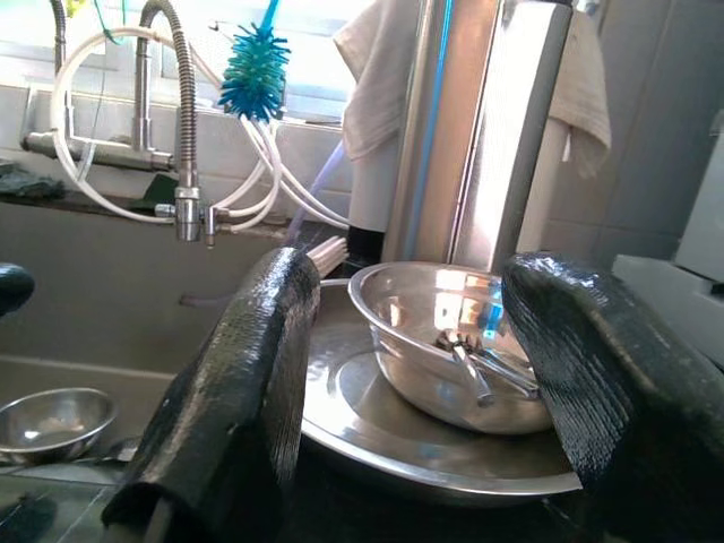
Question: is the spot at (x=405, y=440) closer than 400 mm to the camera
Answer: Yes

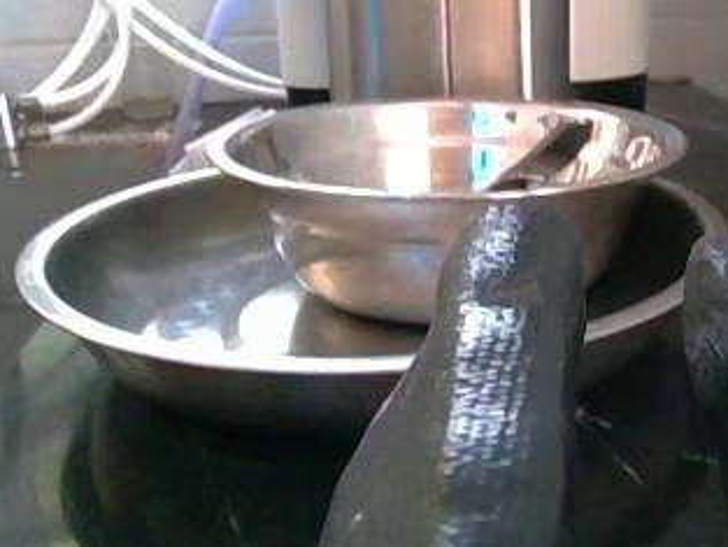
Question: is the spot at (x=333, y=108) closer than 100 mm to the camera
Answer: No

